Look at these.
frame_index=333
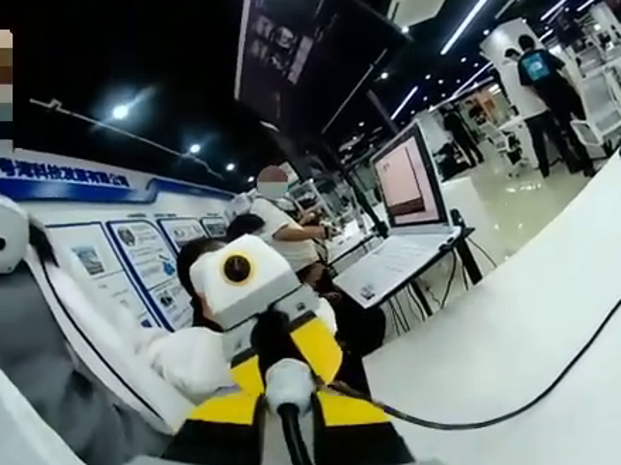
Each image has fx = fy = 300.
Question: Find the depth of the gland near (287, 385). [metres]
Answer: 0.11 metres

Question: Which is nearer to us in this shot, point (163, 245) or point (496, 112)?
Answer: point (163, 245)

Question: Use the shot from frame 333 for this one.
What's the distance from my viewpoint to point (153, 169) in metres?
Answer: 3.21 metres

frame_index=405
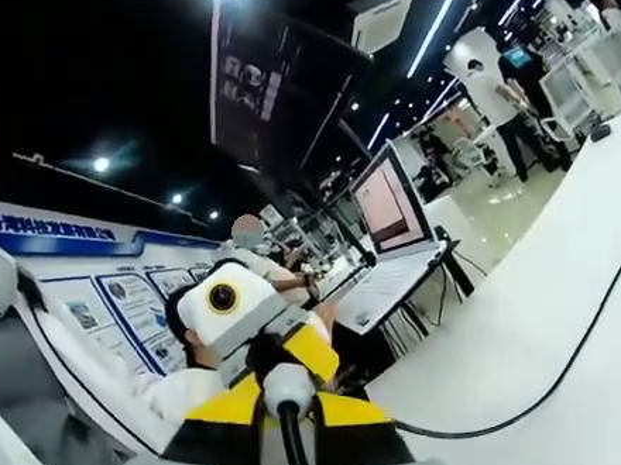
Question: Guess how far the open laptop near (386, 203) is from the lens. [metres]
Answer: 0.73 metres

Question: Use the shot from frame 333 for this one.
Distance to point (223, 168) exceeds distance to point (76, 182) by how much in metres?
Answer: 2.83 metres

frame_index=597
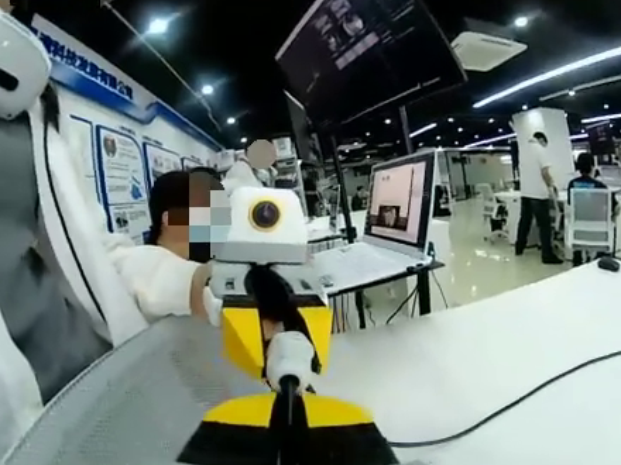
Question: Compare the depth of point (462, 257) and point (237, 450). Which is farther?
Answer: point (462, 257)

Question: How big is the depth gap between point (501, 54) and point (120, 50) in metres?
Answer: 0.43 metres

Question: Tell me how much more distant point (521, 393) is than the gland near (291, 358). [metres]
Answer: 0.17 metres

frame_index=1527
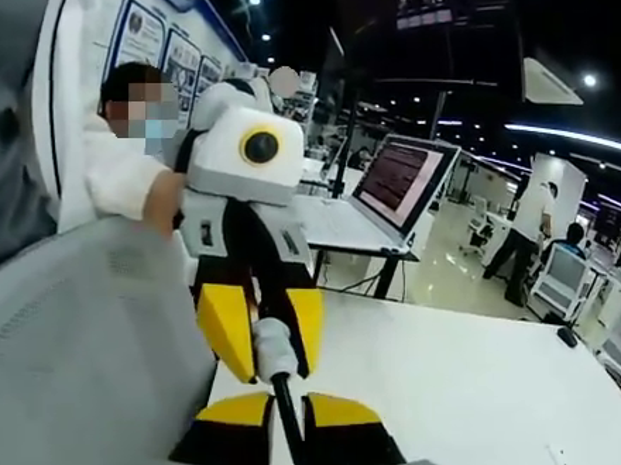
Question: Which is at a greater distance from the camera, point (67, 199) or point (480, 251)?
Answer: point (480, 251)

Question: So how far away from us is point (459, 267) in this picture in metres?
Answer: 3.49 metres

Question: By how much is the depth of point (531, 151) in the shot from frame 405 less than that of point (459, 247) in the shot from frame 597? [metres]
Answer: 1.20 metres

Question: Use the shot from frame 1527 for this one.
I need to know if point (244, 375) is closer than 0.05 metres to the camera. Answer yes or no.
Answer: no

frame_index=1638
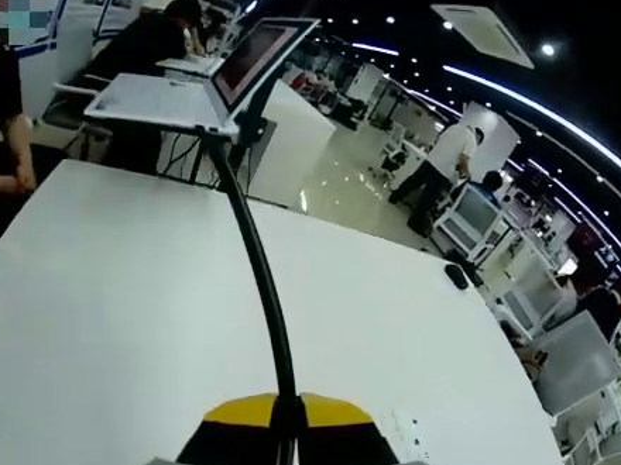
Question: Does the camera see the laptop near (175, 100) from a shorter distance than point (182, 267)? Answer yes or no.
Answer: no

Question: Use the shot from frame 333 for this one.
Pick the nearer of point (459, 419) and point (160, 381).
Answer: point (160, 381)

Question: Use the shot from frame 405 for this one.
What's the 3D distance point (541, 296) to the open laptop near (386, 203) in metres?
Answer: 0.43 metres

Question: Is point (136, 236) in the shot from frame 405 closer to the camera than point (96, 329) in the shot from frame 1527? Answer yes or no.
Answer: no

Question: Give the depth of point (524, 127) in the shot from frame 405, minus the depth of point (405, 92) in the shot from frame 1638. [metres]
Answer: -2.40 metres

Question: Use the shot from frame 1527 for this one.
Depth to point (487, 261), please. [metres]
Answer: 3.56 metres

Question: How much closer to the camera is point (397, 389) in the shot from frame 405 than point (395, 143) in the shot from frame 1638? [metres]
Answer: 3.75 metres

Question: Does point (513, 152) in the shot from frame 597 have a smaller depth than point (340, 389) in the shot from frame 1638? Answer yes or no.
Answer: no

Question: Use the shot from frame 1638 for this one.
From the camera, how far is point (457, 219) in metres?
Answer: 2.34 metres

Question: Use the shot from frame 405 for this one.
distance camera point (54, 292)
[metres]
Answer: 1.37 metres

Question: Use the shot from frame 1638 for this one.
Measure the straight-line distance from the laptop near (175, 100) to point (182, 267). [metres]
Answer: 0.35 metres

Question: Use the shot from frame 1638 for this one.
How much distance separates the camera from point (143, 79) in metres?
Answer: 0.56 metres

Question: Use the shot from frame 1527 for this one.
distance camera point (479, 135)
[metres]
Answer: 4.86 metres

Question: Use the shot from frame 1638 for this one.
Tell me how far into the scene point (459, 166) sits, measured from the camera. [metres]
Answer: 2.98 metres

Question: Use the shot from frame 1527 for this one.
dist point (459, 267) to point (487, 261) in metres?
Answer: 0.52 metres

